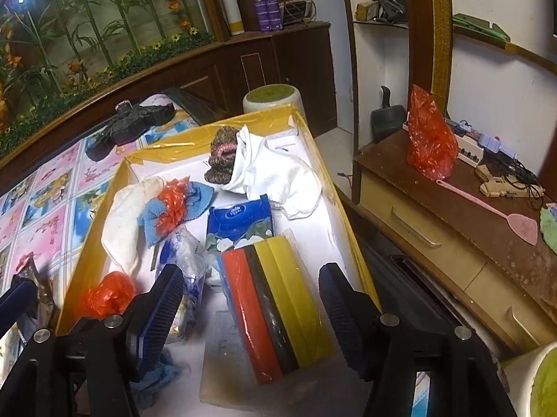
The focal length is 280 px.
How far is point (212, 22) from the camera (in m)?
1.221
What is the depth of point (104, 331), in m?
0.070
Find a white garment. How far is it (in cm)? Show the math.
Pixel: (279, 175)
Opposite edges: (235, 157), (319, 195)
Span in the image = √((319 − 235)² + (195 − 157)²) = 92 px
Real span ≈ 9.0 cm
Depth = focal length × real span ÷ span in the image = 280 × 9.0 ÷ 92 = 27.4 cm
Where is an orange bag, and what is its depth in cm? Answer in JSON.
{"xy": [433, 150], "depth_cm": 79.0}
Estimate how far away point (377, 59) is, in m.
1.048
